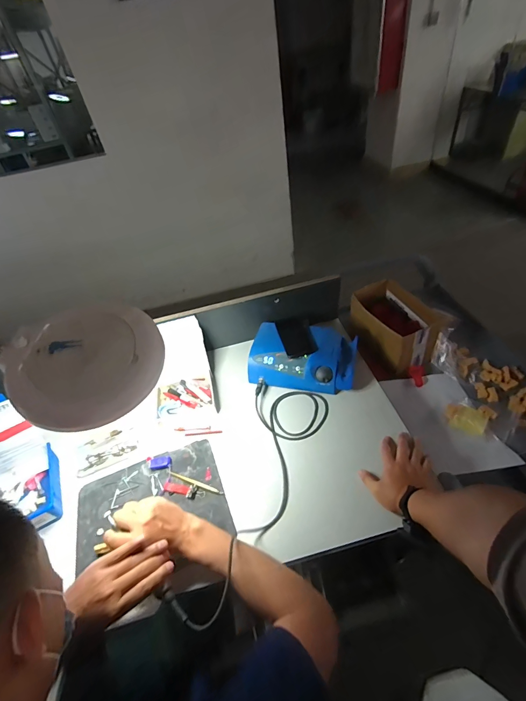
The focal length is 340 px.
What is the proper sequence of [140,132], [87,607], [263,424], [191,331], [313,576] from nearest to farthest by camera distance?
[87,607], [313,576], [263,424], [191,331], [140,132]

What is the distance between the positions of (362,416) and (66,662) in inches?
28.70

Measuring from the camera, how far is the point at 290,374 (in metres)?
0.844

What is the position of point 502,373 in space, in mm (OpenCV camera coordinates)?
(661, 63, 927)

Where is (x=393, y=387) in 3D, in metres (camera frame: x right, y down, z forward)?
(0.363, 0.104, 0.933)

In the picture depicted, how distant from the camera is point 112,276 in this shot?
7.426ft

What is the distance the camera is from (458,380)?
36.53 inches

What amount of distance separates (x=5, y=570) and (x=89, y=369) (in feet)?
0.834

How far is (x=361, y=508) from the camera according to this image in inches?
25.52

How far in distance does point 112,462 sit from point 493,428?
0.912m

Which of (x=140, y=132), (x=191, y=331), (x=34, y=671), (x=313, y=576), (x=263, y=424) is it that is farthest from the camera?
(x=140, y=132)

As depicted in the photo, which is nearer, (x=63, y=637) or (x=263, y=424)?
(x=63, y=637)

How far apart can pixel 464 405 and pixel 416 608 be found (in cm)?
48.7

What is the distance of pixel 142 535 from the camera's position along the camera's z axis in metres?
0.529

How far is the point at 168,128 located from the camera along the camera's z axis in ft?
6.165

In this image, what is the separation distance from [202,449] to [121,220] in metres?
1.863

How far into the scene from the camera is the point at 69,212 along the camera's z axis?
6.596ft

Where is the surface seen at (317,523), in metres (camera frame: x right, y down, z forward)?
(0.102, 0.326, 0.631)

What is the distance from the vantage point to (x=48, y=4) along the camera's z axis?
156.6 centimetres

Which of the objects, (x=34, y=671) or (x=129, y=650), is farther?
(x=129, y=650)

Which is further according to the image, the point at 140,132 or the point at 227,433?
the point at 140,132

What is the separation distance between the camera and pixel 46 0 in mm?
1560

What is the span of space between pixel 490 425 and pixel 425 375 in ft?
0.644
